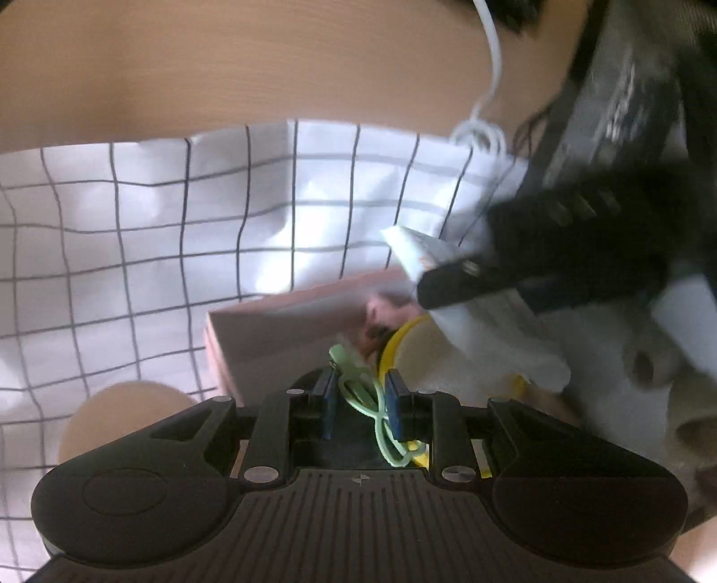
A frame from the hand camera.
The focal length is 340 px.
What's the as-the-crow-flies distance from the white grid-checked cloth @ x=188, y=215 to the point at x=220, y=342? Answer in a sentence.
The direct distance between the white grid-checked cloth @ x=188, y=215 and the point at x=220, y=342 works out to 85 mm.
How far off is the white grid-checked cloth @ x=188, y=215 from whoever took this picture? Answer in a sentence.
In this image, the depth of the white grid-checked cloth @ x=188, y=215 is roughly 192 mm.
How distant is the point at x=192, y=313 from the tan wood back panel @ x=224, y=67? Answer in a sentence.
The vector from the tan wood back panel @ x=224, y=67 to the point at x=192, y=313 has a length of 178 mm.
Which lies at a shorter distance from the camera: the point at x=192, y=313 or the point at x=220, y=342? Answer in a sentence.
Weighing the point at x=192, y=313 against the point at x=220, y=342 for camera distance, the nearer is the point at x=220, y=342.
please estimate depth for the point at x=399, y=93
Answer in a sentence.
The estimated depth of the point at x=399, y=93 from the camera is 224 mm.
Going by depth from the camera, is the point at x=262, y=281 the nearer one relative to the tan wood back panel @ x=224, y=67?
No.
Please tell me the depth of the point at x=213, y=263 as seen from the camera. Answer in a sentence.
The z-distance from the camera to the point at x=213, y=263 is 239 mm.
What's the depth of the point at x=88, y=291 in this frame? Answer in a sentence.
The camera is separated from the point at x=88, y=291 by 178 mm.
